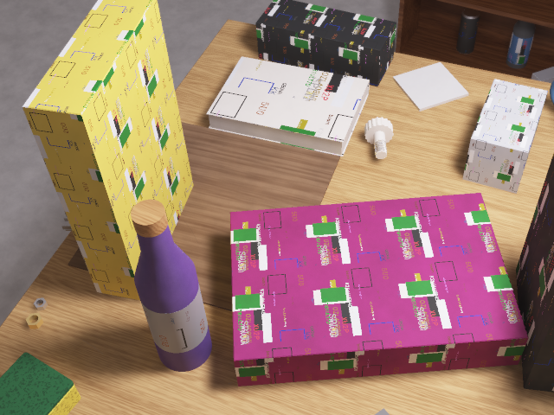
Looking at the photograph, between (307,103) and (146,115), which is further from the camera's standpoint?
(307,103)

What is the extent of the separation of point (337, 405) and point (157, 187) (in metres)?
0.316

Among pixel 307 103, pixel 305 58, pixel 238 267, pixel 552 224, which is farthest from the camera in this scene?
pixel 305 58

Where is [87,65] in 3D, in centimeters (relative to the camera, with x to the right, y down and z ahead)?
(-17.7, -13.3, 69.3)

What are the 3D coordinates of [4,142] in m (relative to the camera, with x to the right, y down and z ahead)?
(-0.781, -0.188, 2.126)

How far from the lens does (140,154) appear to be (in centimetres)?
79.0

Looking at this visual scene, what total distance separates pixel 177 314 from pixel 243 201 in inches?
10.55

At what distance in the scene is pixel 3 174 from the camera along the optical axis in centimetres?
204.1

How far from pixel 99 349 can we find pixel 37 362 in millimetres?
72

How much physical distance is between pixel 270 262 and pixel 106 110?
0.251m

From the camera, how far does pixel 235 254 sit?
0.833m

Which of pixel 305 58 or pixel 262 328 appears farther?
pixel 305 58

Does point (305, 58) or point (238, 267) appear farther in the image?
point (305, 58)

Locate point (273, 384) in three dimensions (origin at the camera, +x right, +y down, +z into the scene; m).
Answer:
(-0.004, 0.189, 0.789)

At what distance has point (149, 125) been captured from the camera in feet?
2.628

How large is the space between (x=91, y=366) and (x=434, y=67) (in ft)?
2.171

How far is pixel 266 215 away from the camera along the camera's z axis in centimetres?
86.8

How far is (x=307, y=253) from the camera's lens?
0.828m

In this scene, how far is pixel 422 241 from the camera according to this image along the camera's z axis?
2.729 feet

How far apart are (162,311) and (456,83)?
0.602 m

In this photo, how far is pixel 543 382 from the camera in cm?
75.6

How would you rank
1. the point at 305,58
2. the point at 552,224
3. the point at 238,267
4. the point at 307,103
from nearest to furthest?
1. the point at 552,224
2. the point at 238,267
3. the point at 307,103
4. the point at 305,58

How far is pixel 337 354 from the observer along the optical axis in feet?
2.454
